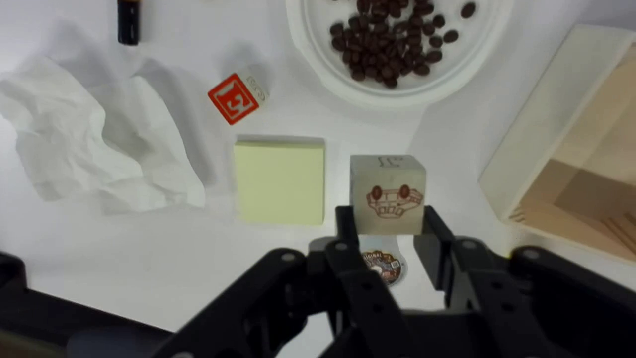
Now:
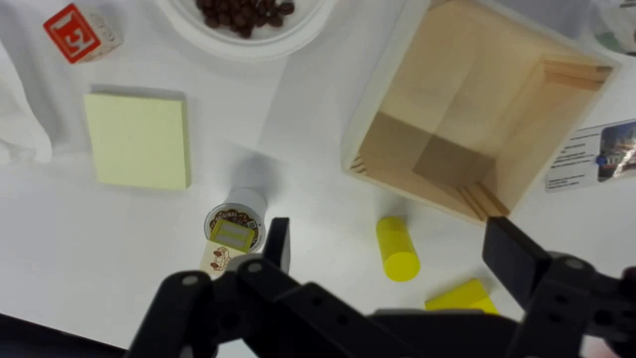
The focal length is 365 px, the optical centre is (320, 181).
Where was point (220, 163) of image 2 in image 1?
hidden
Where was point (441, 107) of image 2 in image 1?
[593, 141]
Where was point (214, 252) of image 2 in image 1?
hidden
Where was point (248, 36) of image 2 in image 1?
[394, 86]
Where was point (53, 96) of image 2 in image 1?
[203, 147]
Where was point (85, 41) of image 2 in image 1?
[245, 104]
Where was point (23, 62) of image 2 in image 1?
[178, 118]
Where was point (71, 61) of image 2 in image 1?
[231, 123]
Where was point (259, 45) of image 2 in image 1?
[406, 95]
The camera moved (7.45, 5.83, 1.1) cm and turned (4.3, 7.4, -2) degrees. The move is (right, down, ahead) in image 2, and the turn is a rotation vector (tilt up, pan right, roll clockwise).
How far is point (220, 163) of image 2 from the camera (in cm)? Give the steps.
Match in image 1: hidden, so can't triangulate
Estimated depth ≈ 31.9 cm
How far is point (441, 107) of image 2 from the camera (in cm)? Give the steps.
Match in image 1: (593, 141)
Lens distortion: small
Corrected for the turn = (593, 141) rotated by (-4.3, -7.4, 2) degrees = (525, 179)
Shift in x = 525 - 441 = 84 px
Pixels from centre = 525 - 320 = 205 px
Depth = (focal length · move right - pixels from centre · move ahead) / shift = (365 · 7.45 - 205 · 1.1) / 84 = (2719.25 - 225.5) / 84 = 2493.75 / 84 = 29.7 cm
